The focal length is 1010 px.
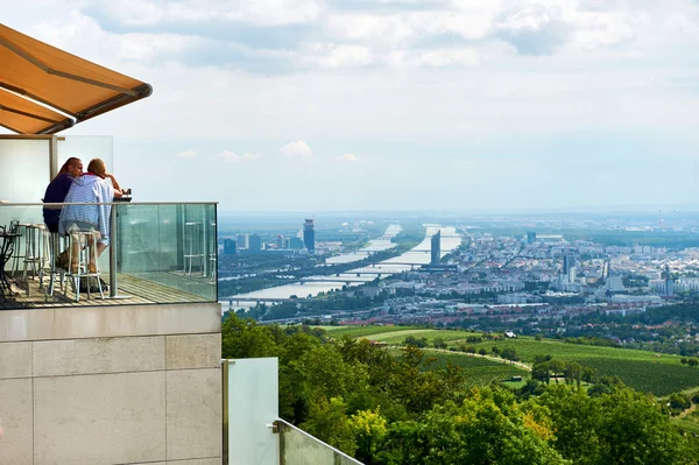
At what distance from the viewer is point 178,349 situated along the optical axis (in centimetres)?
979

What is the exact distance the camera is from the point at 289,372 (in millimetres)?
52719

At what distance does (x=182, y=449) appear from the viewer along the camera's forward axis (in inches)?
388

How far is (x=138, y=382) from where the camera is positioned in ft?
31.9

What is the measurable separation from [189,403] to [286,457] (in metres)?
1.30

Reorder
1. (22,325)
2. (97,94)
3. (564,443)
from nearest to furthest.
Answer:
(22,325)
(97,94)
(564,443)

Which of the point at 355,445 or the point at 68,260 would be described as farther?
the point at 355,445

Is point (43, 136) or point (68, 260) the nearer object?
point (68, 260)

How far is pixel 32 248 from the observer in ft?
33.3

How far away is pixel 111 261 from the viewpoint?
10.1 meters

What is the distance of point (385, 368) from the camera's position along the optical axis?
215 feet

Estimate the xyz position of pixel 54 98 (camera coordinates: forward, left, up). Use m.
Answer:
(12.09, 3.54, 1.61)

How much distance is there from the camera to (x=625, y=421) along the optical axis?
191 ft

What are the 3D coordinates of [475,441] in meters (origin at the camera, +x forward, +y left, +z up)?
(47.66, -5.98, -9.87)

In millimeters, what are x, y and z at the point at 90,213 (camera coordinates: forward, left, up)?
(10172, 2618, 188)

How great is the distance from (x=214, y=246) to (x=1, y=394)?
8.15ft

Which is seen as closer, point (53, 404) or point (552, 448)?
point (53, 404)

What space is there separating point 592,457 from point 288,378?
18.4m

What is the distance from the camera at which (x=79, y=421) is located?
31.4 ft

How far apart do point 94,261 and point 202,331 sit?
131 cm

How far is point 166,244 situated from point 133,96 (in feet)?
5.37

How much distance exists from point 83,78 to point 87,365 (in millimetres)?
2911

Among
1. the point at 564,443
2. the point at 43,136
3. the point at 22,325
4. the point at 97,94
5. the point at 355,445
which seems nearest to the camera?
the point at 22,325
